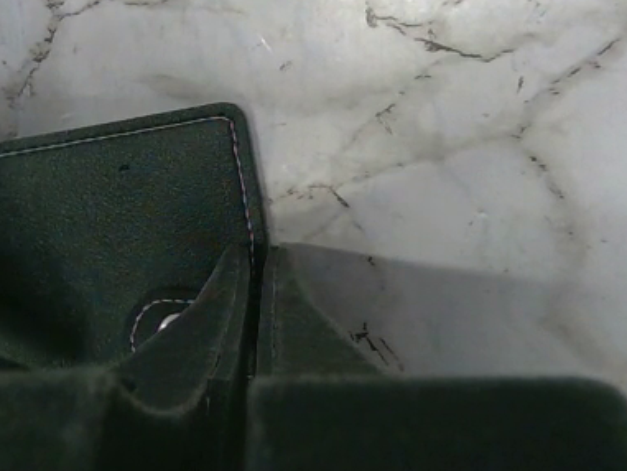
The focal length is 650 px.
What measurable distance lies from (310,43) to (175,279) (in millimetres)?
63

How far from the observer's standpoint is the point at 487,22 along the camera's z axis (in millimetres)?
118

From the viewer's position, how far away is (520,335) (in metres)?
0.132

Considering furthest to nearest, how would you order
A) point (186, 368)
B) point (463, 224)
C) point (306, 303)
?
point (463, 224) → point (306, 303) → point (186, 368)

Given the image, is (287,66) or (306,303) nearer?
(306,303)

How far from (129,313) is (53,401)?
12.8cm

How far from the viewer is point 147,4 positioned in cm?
15.2

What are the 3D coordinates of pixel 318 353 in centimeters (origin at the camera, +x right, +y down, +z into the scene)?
(0.1, 1.5, 8.7)

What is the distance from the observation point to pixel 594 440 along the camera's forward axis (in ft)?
0.108

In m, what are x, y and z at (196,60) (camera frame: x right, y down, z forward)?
(-0.028, -0.042, 0.150)

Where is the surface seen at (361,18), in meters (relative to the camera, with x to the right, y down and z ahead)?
(0.010, -0.044, 0.129)

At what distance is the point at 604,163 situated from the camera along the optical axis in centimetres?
11.6

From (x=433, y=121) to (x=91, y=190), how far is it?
0.274 ft

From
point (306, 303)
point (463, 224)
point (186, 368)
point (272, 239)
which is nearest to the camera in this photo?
point (186, 368)

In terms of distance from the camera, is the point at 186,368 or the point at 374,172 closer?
the point at 186,368

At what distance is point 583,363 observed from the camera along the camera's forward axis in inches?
5.04

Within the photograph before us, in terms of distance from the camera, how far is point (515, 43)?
0.384 feet

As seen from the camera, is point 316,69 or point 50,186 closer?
point 316,69

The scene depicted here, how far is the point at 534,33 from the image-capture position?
0.378ft

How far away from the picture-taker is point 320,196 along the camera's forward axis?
14.4cm

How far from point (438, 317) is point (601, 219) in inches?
1.51

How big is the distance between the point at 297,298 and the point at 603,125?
62 millimetres
